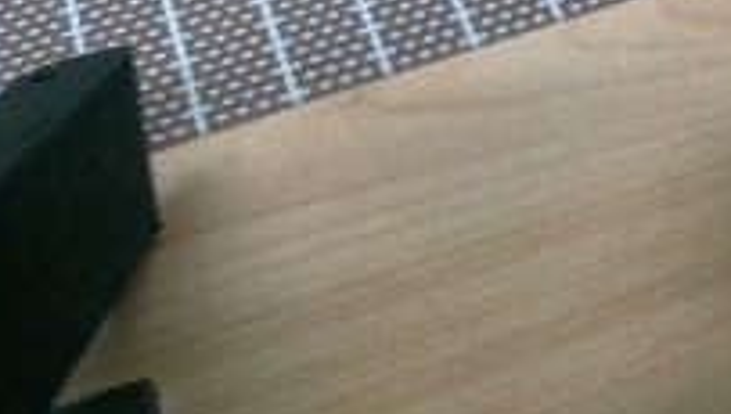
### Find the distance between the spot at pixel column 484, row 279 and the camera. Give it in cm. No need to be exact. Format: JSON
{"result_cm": 9}

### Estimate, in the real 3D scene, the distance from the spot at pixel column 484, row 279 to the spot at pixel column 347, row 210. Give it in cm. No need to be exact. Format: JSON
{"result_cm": 2}

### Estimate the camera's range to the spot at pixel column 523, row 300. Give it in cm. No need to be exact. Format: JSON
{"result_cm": 9}

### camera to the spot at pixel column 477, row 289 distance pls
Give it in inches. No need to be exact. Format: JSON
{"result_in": 4}

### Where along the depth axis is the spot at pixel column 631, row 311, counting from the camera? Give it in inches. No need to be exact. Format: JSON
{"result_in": 4}

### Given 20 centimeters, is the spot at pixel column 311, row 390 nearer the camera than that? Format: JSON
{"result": true}

